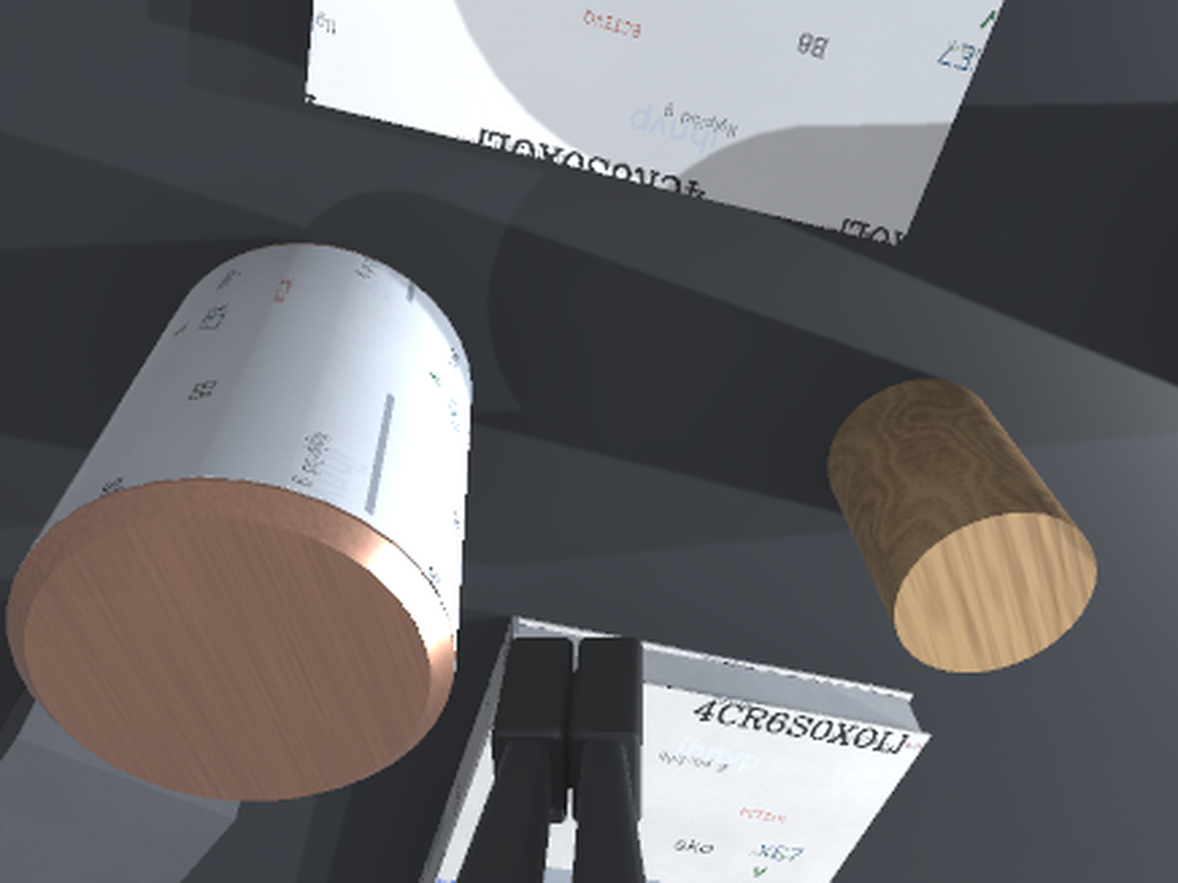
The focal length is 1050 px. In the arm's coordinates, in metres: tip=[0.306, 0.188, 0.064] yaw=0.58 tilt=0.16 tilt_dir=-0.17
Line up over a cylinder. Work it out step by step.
Cylinder: at (957, 527)
Where the gripper would land: (546, 266)
Error right in the picture ≈ 0.089 m
Error up in the picture ≈ -0.040 m
Picture right, in the arm's axes = (cos(yaw), sin(yaw)) = (cos(0.58), sin(0.58)) = (0.836, 0.548)
Picture up, in the arm's axes = (-sin(yaw), cos(yaw)) = (-0.548, 0.836)
Move = error right × picture right + error up × picture up = 0.089 × (0.836, 0.548) + (-0.040) × (-0.548, 0.836) = (0.096, 0.015) m
Target = tip + move = (0.306, 0.188) + (0.096, 0.015) = (0.402, 0.203) m
Distance to move = √(0.096² + 0.015²) = 0.097 m
Lined up before moving (within 0.02 m)? 0.097 ≥ 0.02, so no
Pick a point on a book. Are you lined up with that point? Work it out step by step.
Book: at (709, 827)
Where the gripper would land: (546, 266)
Error right in the picture ≈ 0.044 m
Error up in the picture ≈ -0.195 m
Picture right, in the arm's axes = (cos(yaw), sin(yaw)) = (cos(0.58), sin(0.58)) = (0.836, 0.548)
Picture up, in the arm's axes = (-sin(yaw), cos(yaw)) = (-0.548, 0.836)
Move = error right × picture right + error up × picture up = 0.044 × (0.836, 0.548) + (-0.195) × (-0.548, 0.836) = (0.144, -0.139) m
Target = tip + move = (0.306, 0.188) + (0.144, -0.139) = (0.450, 0.049) m
Distance to move = √(0.144² + (-0.139)²) = 0.200 m
Lined up (within 0.02 m)? 0.200 ≥ 0.02, so no
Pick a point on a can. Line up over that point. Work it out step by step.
Can: at (263, 538)
Where the gripper would land: (546, 266)
Error right in the picture ≈ -0.047 m
Error up in the picture ≈ 0.001 m
Picture right, in the arm's axes = (cos(yaw), sin(yaw)) = (cos(0.58), sin(0.58)) = (0.836, 0.548)
Picture up, in the arm's axes = (-sin(yaw), cos(yaw)) = (-0.548, 0.836)
Move = error right × picture right + error up × picture up = -0.047 × (0.836, 0.548) + 0.001 × (-0.548, 0.836) = (-0.040, -0.025) m
Target = tip + move = (0.306, 0.188) + (-0.040, -0.025) = (0.266, 0.163) m
Distance to move = √((-0.040)² + (-0.025)²) = 0.047 m
Lined up before moving (within 0.02 m)? 0.047 ≥ 0.02, so no
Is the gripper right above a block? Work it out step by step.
Block: at (77, 824)
Where the gripper would land: (546, 266)
Error right in the picture ≈ -0.132 m
Error up in the picture ≈ -0.124 m
Picture right, in the arm's axes = (cos(yaw), sin(yaw)) = (cos(0.58), sin(0.58)) = (0.836, 0.548)
Picture up, in the arm's axes = (-sin(yaw), cos(yaw)) = (-0.548, 0.836)
Move = error right × picture right + error up × picture up = -0.132 × (0.836, 0.548) + (-0.124) × (-0.548, 0.836) = (-0.042, -0.176) m
Target = tip + move = (0.306, 0.188) + (-0.042, -0.176) = (0.264, 0.012) m
Distance to move = √((-0.042)² + (-0.176)²) = 0.181 m
Lined up (within 0.02 m)? 0.181 ≥ 0.02, so no
